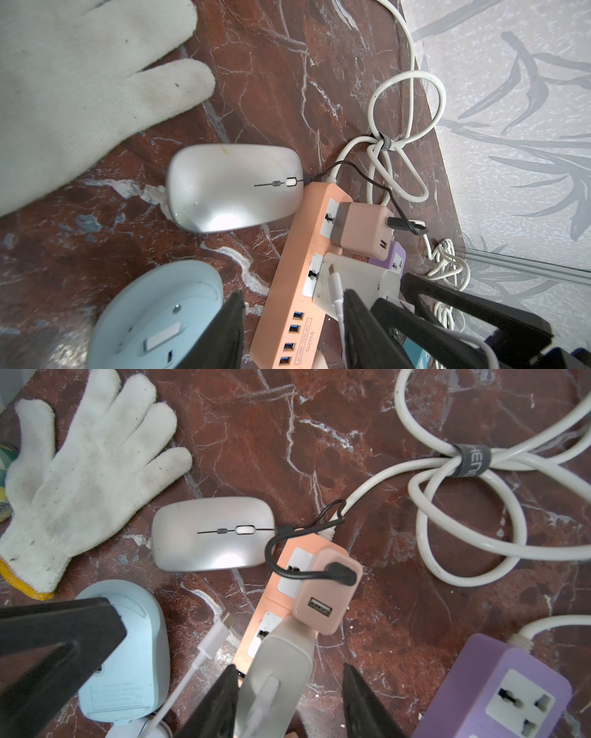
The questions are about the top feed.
Q1. gripper pushed 20 centimetres where it points... still short of the orange power strip @ <316, 207>?
A1. no

Q2. Where does the orange power strip @ <316, 207> sit laterally compared with the fingertips?
A2. 2.0 centimetres right

Q3. depth of the upturned pale-blue mouse @ <153, 302>
A3. ~9.0 centimetres

